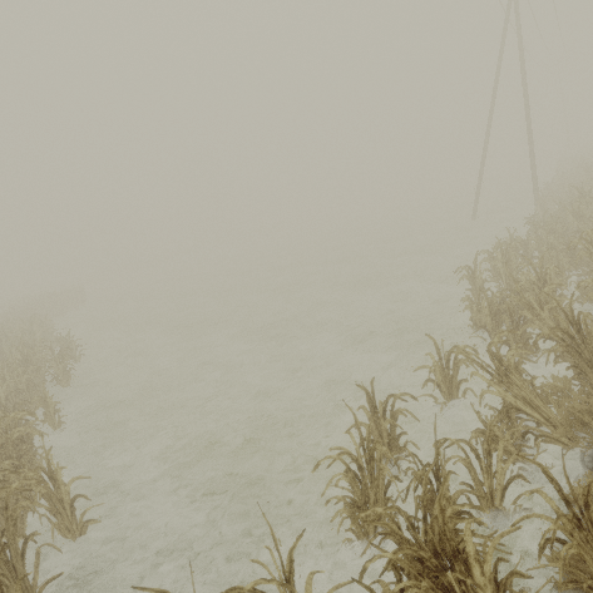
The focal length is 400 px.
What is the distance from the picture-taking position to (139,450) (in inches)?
336

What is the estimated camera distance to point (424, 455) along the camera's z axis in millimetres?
5958

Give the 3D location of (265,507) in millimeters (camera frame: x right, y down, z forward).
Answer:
(-466, 3180, 5815)

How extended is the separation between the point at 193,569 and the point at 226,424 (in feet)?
13.2

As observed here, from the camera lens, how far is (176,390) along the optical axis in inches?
464

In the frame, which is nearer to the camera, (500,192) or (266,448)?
(266,448)

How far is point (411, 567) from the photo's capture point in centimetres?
248

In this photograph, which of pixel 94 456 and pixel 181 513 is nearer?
pixel 181 513

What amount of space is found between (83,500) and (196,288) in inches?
971

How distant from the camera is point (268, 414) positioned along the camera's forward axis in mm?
8860

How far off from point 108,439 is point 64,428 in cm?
198

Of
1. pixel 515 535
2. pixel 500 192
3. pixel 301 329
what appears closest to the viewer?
pixel 515 535

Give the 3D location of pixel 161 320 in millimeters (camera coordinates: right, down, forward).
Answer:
(-7431, 1448, 23170)

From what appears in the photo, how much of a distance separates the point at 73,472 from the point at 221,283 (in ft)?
73.7

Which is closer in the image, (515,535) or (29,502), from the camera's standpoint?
(515,535)

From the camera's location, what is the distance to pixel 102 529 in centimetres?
616

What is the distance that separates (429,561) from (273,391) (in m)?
7.66

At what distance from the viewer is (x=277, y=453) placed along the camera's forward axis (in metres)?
7.24

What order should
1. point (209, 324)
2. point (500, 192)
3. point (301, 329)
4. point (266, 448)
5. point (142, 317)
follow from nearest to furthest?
point (266, 448) → point (301, 329) → point (209, 324) → point (142, 317) → point (500, 192)

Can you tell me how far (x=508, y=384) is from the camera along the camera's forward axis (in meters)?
5.22

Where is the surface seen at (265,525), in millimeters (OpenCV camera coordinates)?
(-438, 3242, 5419)

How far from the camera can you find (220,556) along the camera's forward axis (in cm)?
506
